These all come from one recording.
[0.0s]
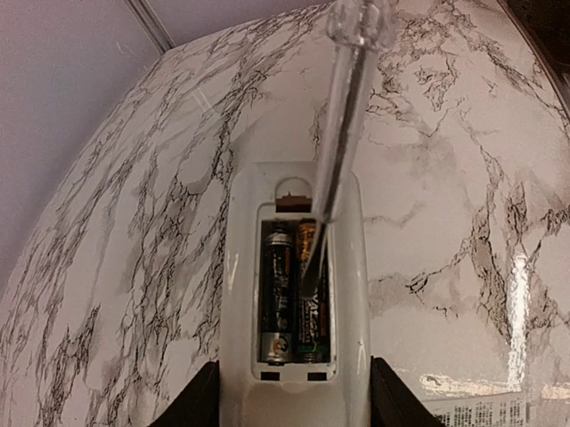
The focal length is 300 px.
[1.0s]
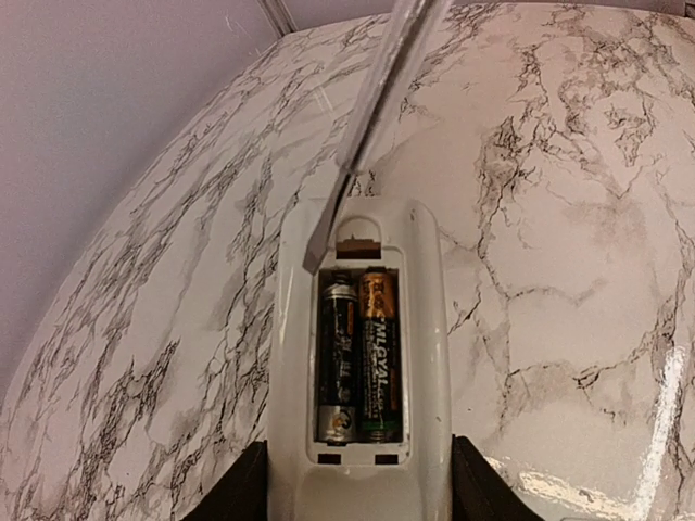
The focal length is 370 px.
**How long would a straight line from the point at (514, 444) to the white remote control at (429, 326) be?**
Around 9.2cm

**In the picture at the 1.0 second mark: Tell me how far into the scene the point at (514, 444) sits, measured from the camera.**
Around 13.8cm

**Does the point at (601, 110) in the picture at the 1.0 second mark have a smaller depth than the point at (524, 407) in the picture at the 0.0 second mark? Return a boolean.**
False

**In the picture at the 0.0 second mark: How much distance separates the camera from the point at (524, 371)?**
Around 10.5cm

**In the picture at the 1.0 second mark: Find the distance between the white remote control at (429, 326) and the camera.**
Around 9.3cm

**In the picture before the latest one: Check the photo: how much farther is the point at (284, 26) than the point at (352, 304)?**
Around 33.6cm

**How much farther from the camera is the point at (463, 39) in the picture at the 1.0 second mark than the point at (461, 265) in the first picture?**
20.5cm

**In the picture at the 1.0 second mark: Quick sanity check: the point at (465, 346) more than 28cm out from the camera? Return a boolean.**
False

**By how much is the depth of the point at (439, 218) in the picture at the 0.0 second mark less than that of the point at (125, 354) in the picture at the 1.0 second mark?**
10.1cm

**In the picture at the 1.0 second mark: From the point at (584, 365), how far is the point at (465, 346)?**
Around 6.0cm

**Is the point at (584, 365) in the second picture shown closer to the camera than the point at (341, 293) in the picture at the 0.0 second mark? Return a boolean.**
False

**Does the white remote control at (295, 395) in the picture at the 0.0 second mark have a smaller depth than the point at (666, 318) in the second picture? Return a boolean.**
True

